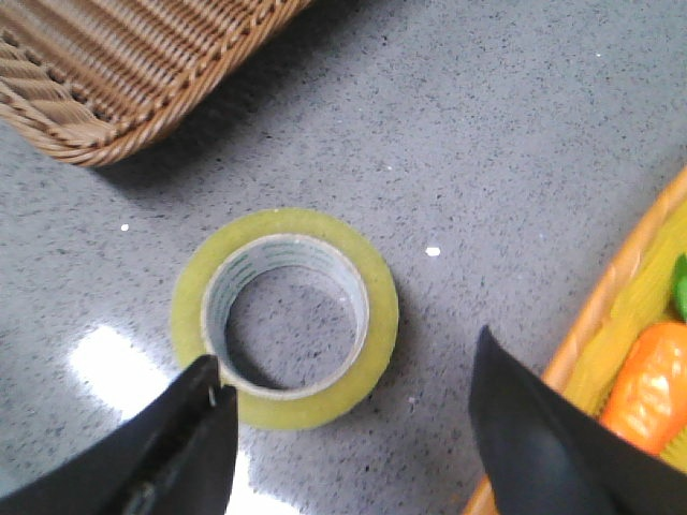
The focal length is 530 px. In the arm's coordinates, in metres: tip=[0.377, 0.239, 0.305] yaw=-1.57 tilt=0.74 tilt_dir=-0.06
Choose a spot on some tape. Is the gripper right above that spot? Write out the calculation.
Tape: pixel (286, 318)
Where the gripper would land: (334, 431)
Offset right in the image: about -0.027 m
Offset up in the image: about 0.062 m
Image right, in the arm's axes = (cos(yaw), sin(yaw)) = (cos(-1.57), sin(-1.57)) = (0.001, -1.000)
Image up, in the arm's axes = (-sin(yaw), cos(yaw)) = (1.000, 0.001)
Move = offset right * image right + offset up * image up = -0.027 * (0.001, -1.000) + 0.062 * (1.000, 0.001) = (0.062, 0.027) m
Target = tip + move = (0.377, 0.239) + (0.062, 0.027) = (0.439, 0.266) m
Length of the move = sqrt(0.062^2 + 0.027^2) = 0.068 m
Lined up (within 0.02 m)? 0.068 >= 0.02, so no
